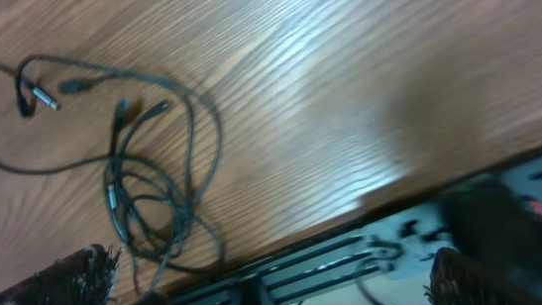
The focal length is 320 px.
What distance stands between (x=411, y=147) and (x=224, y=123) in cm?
18.4

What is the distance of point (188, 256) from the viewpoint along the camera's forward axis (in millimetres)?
397

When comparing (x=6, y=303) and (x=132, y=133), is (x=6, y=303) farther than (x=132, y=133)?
No

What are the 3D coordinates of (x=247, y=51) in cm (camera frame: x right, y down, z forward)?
(-2.2, -9.4, 30.0)

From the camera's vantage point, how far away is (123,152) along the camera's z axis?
14.30 inches

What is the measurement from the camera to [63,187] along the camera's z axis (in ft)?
1.304

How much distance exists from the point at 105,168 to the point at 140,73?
0.408 feet

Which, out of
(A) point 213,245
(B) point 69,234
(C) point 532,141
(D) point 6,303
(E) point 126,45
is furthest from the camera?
(B) point 69,234

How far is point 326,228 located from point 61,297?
11.74 inches

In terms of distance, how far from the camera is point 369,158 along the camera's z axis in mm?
312

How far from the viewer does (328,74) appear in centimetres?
29.2

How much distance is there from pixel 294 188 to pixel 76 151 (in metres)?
0.256

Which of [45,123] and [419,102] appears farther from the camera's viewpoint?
[45,123]

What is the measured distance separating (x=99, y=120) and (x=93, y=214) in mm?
126

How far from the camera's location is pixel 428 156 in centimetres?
30.0

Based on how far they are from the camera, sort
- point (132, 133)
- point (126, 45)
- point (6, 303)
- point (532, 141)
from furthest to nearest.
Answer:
1. point (132, 133)
2. point (126, 45)
3. point (532, 141)
4. point (6, 303)

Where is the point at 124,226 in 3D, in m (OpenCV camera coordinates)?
(-0.178, 0.090, 0.395)

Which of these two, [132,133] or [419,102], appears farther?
[132,133]

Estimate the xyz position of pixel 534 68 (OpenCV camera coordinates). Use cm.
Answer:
(21.9, -7.0, 25.9)

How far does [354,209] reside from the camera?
334 millimetres

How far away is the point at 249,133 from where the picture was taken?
0.327 metres

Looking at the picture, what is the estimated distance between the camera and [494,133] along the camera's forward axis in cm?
28.2

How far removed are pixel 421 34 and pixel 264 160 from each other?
0.186 meters
